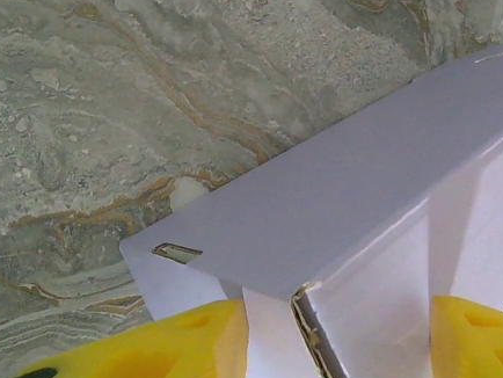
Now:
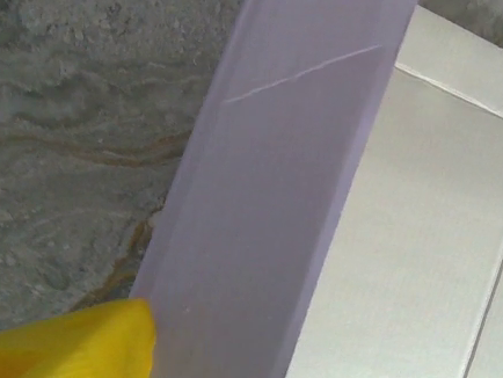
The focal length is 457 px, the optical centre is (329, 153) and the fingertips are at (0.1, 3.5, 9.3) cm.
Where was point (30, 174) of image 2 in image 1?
[105, 65]
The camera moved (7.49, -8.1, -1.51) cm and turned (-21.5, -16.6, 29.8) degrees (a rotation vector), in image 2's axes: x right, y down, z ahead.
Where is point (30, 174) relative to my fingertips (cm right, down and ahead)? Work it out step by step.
Match in image 1: (105, 65)
Lens distortion: small
Without the rotation = (105, 65) rotated by (21.5, 16.6, -29.8) degrees = (178, -10)
Disparity in y = -10 - 174 = -184 px
Pixels from centre = -10 - 153 = -163 px
Depth = (focal length * move down - pixels from centre * move ahead) / disparity = (457 * (-8.1) - (-163) * (-1.51)) / (-184) = (-3701.7 - 246.13) / (-184) = -3947.83 / (-184) = 21.5 cm
Right of the camera = (x - centre x) * depth / focal length = (30 - 329) * 21.5 / 457 = -14.1 cm
Down from the camera = (y - centre y) * depth / focal length = (174 - 153) * 21.5 / 457 = 1.0 cm
Offset = (right, down, depth) - fingertips = (-14.1, 1.0, 21.5) - (0.1, 3.5, 9.3) = (-14.2, -2.5, 12.2) cm
Would the fingertips close on that exact spot? no
